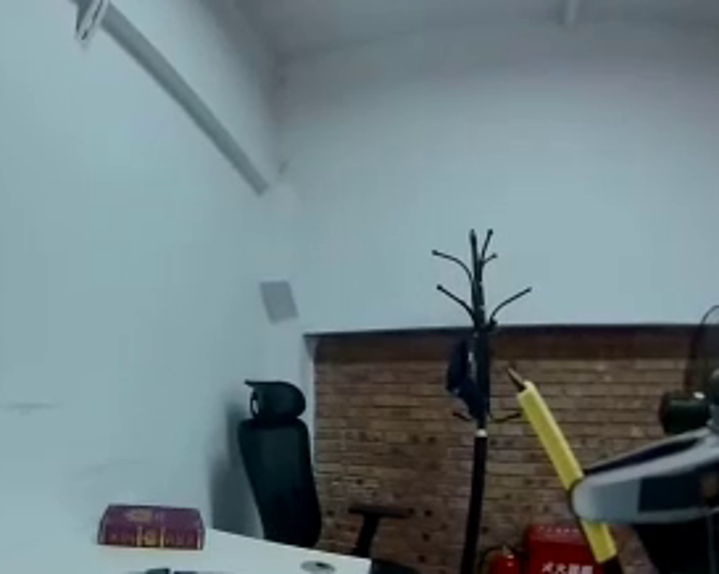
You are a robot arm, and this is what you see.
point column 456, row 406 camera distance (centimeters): 208
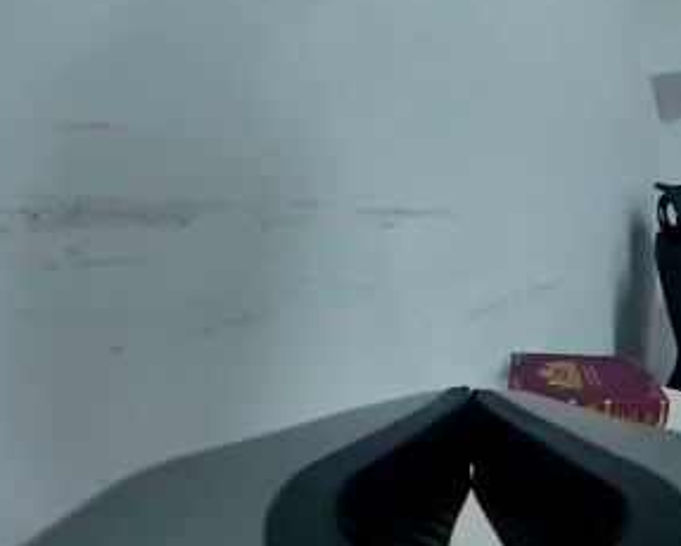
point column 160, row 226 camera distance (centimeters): 32
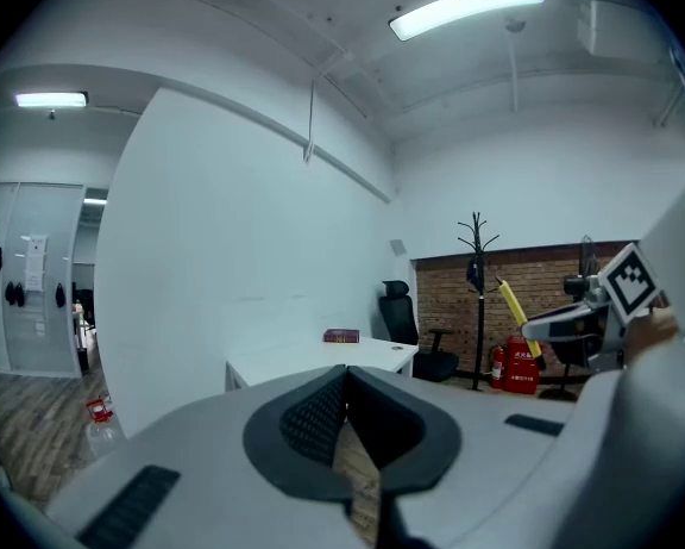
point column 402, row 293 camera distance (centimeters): 177
